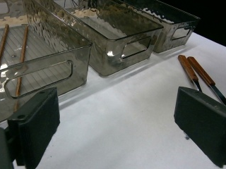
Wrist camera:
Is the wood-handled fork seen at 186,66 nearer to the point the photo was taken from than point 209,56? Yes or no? Yes.
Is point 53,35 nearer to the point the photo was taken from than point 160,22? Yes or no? Yes.
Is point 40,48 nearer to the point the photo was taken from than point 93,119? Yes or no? No.
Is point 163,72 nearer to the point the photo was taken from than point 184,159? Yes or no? No.
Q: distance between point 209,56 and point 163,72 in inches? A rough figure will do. 8 in.
